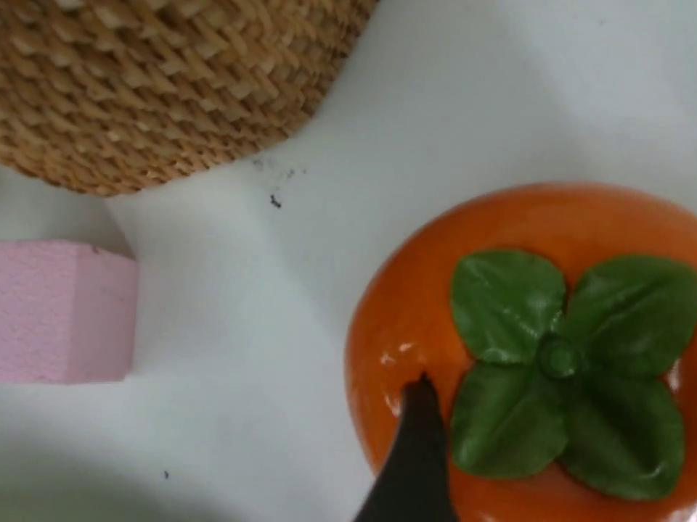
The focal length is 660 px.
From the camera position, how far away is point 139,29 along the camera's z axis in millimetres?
116

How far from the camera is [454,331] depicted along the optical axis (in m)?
0.125

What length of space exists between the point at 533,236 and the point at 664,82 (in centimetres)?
9.0

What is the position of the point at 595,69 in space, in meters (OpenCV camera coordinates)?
(0.070, -0.054, 0.187)

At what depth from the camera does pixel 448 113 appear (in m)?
0.189

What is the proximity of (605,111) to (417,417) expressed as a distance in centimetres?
12.1

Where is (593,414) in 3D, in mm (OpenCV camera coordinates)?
(45, 28, 120)

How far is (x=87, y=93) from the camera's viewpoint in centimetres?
12.9

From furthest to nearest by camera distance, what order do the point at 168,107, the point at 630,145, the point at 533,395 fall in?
the point at 630,145 > the point at 168,107 > the point at 533,395

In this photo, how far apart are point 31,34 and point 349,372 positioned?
0.083 meters

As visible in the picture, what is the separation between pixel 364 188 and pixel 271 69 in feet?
0.159

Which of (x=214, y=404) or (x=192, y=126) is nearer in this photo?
(x=192, y=126)

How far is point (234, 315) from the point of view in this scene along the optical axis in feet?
0.612

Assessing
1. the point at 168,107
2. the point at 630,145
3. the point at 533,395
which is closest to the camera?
the point at 533,395

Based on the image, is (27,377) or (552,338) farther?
(27,377)

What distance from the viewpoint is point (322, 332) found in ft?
0.601

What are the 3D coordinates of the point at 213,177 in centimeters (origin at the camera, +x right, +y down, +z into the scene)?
(-3.9, -2.4, 19.3)

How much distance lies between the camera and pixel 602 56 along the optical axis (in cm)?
18.7

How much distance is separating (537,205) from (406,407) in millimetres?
49

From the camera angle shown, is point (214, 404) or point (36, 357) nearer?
point (36, 357)

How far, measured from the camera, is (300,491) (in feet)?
0.581

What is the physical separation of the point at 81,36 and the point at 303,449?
0.380 feet

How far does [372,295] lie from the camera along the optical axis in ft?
0.438
